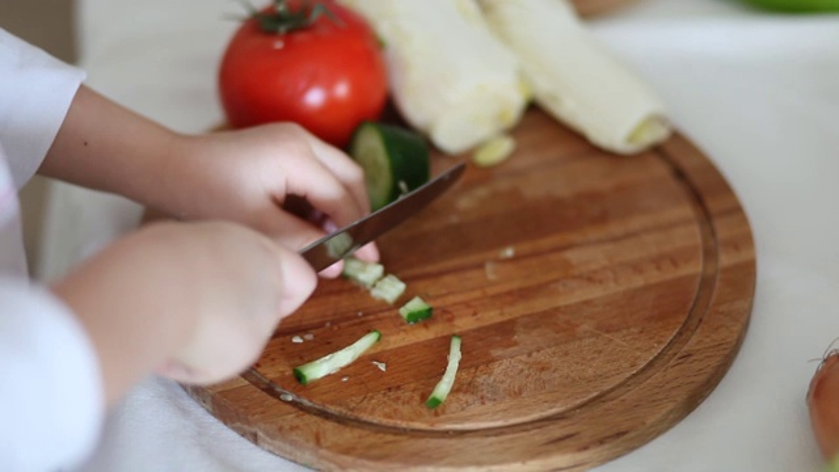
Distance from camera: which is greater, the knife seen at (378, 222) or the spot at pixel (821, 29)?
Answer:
the spot at pixel (821, 29)
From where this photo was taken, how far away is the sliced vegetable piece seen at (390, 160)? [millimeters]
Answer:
~686 millimeters
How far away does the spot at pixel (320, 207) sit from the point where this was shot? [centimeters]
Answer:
~63.9 centimeters
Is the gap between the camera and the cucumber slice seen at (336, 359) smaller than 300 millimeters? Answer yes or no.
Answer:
no
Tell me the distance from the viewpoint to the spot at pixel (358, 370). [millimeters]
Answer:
~599 millimeters
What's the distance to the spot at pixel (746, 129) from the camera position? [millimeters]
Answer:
~774 millimeters
